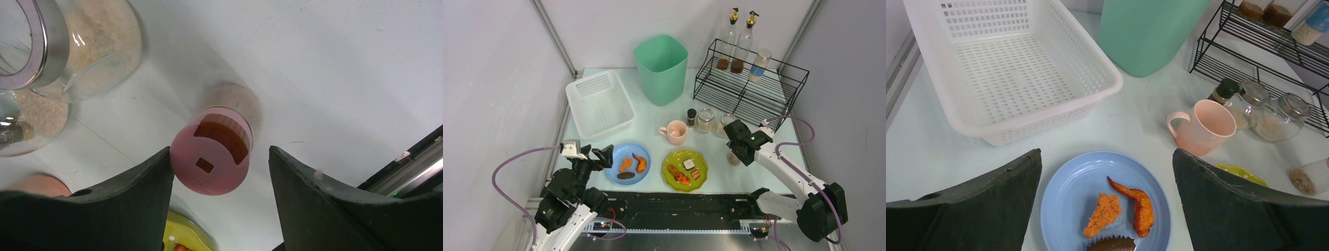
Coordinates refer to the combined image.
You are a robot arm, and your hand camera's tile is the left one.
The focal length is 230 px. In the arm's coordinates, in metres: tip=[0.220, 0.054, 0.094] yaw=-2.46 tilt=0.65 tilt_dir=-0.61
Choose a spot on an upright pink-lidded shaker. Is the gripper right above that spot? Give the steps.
Upright pink-lidded shaker: pixel (211, 157)
Spot straight below the gripper: (222, 152)
Offset right in the picture ≈ -0.002 m
Offset up in the picture ≈ 0.005 m, after correcting for the viewing angle (in raw pixels, the point is below the landing spot)
Picture right, in the arm's axes = (cos(yaw), sin(yaw)) = (cos(-2.46), sin(-2.46)) = (-0.777, -0.630)
Picture up, in the arm's axes = (-sin(yaw), cos(yaw)) = (0.630, -0.777)
Move = offset right * picture right + offset up * picture up = -0.002 * (-0.777, -0.630) + 0.005 * (0.630, -0.777) = (0.005, -0.003) m
Goal = tip + move = (0.220, 0.054) + (0.005, -0.003) = (0.225, 0.051) m
Distance to move = sqrt(0.005^2 + (-0.003)^2) = 0.006 m
Lined up (within 0.02 m)? 0.006 < 0.02, so yes
